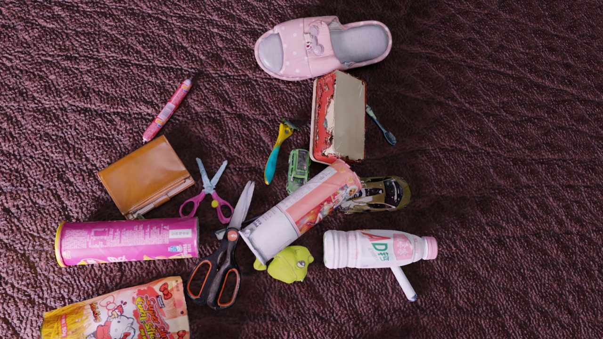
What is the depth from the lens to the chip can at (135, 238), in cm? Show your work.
Opposite edges: (54, 244), (199, 239)
True size across the view ~ 23.5 cm
Size in the image = sqrt((199 - 54)**2 + (244 - 239)**2) = 145 px
Focal length ~ 430 px
Distance from the camera = focal length * true size / size in the image = 430 * 23.5 / 145 = 69.7 cm
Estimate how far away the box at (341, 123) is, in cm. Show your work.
Opposite edges: (336, 70), (334, 161)
True size across the view ~ 16.9 cm
Size in the image = sqrt((336 - 334)**2 + (161 - 70)**2) = 91 px
Distance from the camera = focal length * true size / size in the image = 430 * 16.9 / 91 = 79.9 cm
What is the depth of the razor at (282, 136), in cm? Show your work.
Opposite edges: (289, 121), (268, 184)
True size across the view ~ 12.4 cm
Size in the image = sqrt((289 - 268)**2 + (184 - 121)**2) = 66 px
Distance from the camera = focal length * true size / size in the image = 430 * 12.4 / 66 = 80.8 cm
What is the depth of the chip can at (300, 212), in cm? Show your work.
Opposite edges: (250, 249), (354, 173)
True size across the view ~ 22.0 cm
Size in the image = sqrt((354 - 250)**2 + (249 - 173)**2) = 129 px
Distance from the camera = focal length * true size / size in the image = 430 * 22.0 / 129 = 73.3 cm
